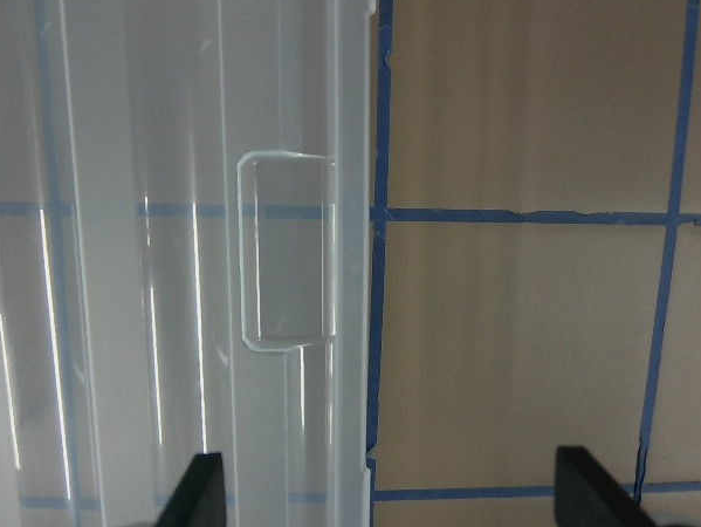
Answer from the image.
Tell me the distance from the viewpoint to the point at (542,12). No need to be exact. Say it as you would aloud.
Forty centimetres
What's the depth to the point at (569,89)? No need to be exact. Say it as you would aloud.
Forty-two centimetres
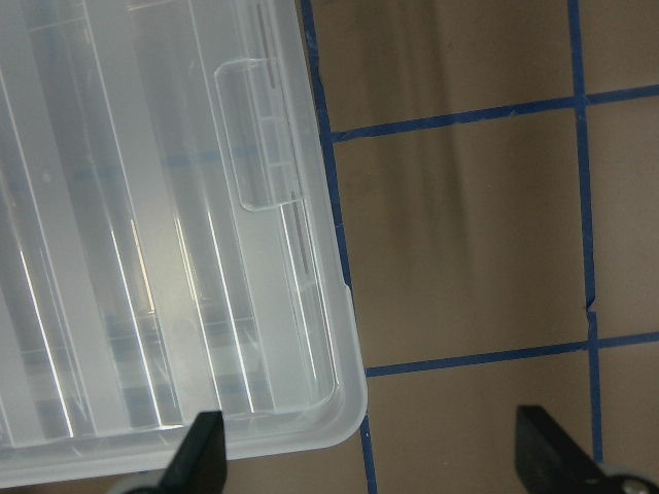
Tell me the distance from the viewpoint to the point at (555,188). No need to be exact. Say it as you would aloud.
Forty-six centimetres
What's the depth to the point at (442,446)? No need to be exact. Say it as you would aloud.
Fifty-one centimetres
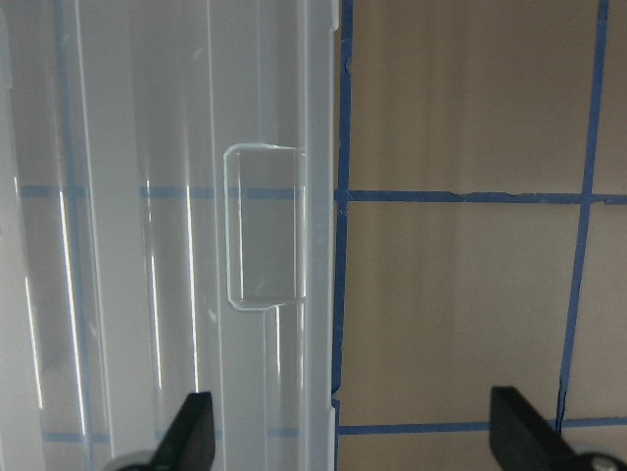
Tell me the distance from the viewpoint to the point at (538,31). No need to be exact. Say it as you would aloud.
Forty-one centimetres
What's the depth to the point at (16,329)? No need to be exact. Say it as you would aloud.
Forty-two centimetres
